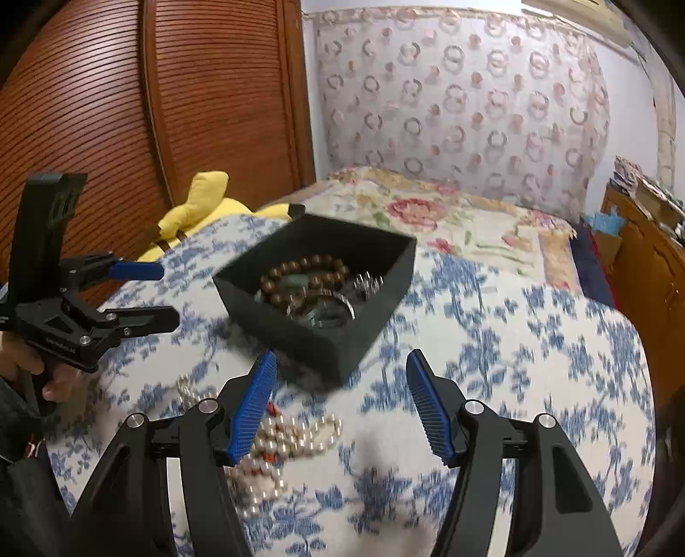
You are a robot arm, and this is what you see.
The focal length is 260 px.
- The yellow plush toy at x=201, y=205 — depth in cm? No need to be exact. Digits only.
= 61
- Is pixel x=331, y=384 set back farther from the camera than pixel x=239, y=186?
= no
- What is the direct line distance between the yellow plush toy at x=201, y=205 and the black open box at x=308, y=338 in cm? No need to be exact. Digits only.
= 62
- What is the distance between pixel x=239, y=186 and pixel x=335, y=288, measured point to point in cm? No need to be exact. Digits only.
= 98
